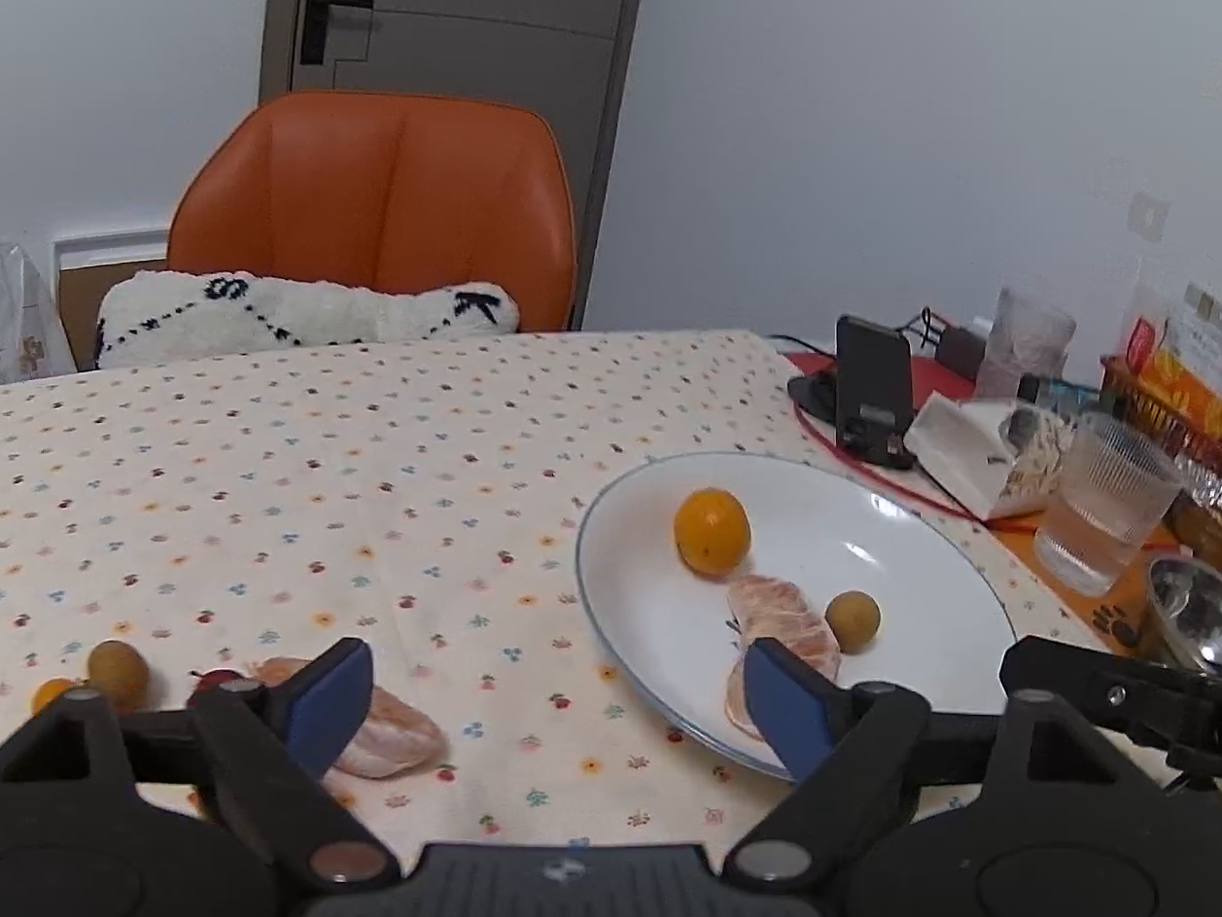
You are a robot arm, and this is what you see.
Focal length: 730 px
Shifting my gaze from the brown fruit at 118,668 to the small orange fruit at 712,532 in this shot, do my eyes move right or left?
right
Where should a text box go to avoid covering the white plate at 824,532, right or left?
left
After a 90-degree counterclockwise rotation of the image, is the small orange fruit at 712,532 positioned above or below the brown fruit at 118,668?
above
Would the NumPy slice img[:, :img.shape[1] // 2] include the part of the white plate at 824,532?
no
Suppose a lens blur is added that grows stronger with distance from the camera. Which of the small orange fruit at 712,532 or the brown fruit at 118,668 would be more blurred?
the small orange fruit
For an observer way out past the small orange fruit at 712,532 and the brown fruit at 118,668, facing the camera, which would be the foreground object, the brown fruit at 118,668 or the small orange fruit at 712,532?
the small orange fruit
